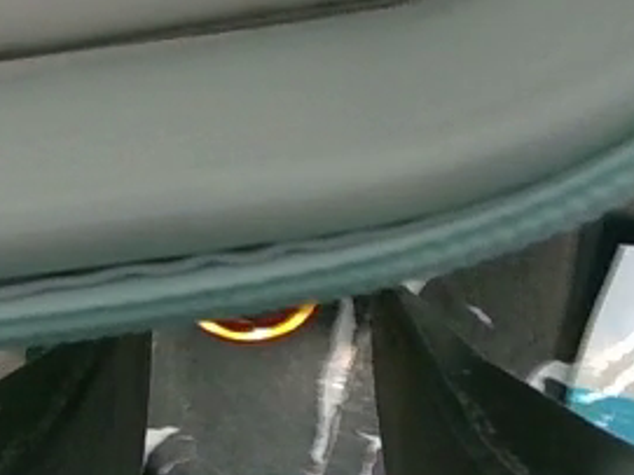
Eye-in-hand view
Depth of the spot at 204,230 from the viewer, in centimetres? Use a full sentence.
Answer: Relative to the camera, the spot at 204,230 sits at a depth of 6.8cm.
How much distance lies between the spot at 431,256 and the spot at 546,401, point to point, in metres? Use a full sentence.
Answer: As the crow flies, the spot at 431,256 to the spot at 546,401 is 0.040m.
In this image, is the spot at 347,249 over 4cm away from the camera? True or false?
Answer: true
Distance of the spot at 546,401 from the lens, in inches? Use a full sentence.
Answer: Looking through the camera, the spot at 546,401 is about 3.9in away.
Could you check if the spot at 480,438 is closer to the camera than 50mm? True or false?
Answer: false
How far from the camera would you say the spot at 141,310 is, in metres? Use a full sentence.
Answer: The estimated depth of the spot at 141,310 from the camera is 0.069m.
